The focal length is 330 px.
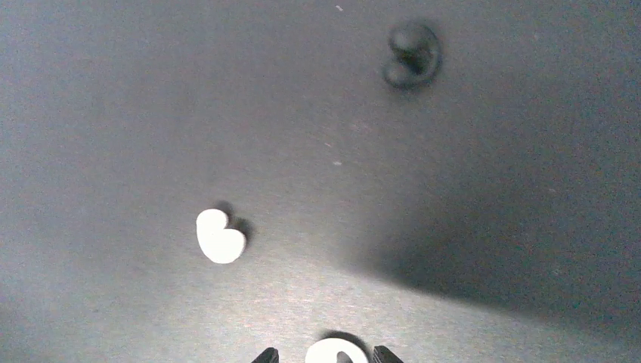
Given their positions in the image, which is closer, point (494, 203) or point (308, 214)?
point (494, 203)

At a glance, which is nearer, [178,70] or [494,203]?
[494,203]

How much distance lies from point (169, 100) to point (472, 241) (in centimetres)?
17.3

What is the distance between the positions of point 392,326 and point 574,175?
9.3 cm

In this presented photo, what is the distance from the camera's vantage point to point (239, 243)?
16.3cm

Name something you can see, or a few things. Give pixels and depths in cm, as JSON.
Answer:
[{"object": "black earbud", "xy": [412, 54], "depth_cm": 13.2}]

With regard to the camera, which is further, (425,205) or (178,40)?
(178,40)

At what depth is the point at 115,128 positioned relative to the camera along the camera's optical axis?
20.2 centimetres

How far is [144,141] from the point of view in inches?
7.62

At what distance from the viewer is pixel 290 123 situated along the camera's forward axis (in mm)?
161

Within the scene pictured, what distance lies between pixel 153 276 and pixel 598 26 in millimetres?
238

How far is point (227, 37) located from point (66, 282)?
190mm

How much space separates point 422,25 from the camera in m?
0.130

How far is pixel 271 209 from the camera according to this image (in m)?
0.163

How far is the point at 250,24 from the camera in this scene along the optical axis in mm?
170

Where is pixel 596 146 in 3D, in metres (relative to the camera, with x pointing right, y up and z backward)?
(0.102, 0.013, -0.118)

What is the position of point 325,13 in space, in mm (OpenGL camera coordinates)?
(4, 81, -156)

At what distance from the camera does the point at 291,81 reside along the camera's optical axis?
0.161 metres
